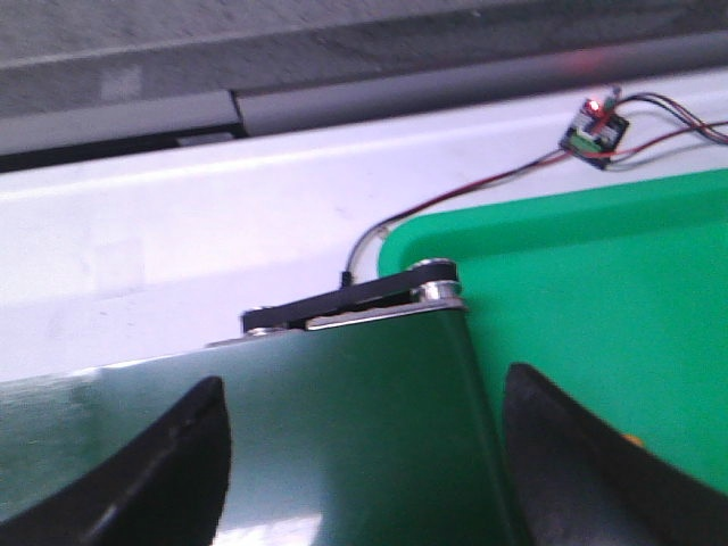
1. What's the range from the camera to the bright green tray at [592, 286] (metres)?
Roughly 0.350 metres from the viewpoint.
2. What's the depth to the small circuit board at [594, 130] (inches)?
Close to 15.6 inches.
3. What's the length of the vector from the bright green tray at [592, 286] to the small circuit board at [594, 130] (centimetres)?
Roughly 11.9 centimetres.
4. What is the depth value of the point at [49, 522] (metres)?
0.066 metres or so.
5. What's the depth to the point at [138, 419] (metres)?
Around 0.250 metres.
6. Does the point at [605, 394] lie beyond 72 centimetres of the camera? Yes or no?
No
